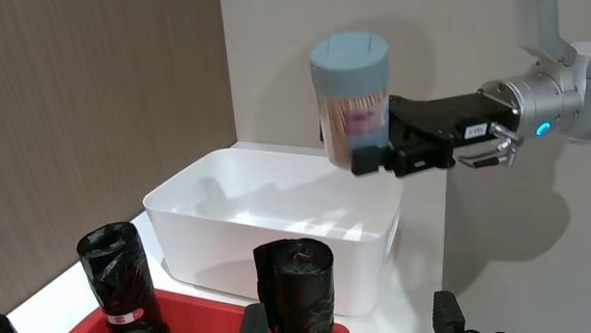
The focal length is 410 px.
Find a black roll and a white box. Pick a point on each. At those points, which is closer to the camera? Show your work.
Black roll: at (296, 271), depth ≈ 29.2 cm
White box: at (238, 198), depth ≈ 65.5 cm
Comparison: 29.2 < 65.5
Closer to the camera: black roll
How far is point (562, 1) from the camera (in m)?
0.712
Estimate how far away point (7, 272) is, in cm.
47.9
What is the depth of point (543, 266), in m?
0.958
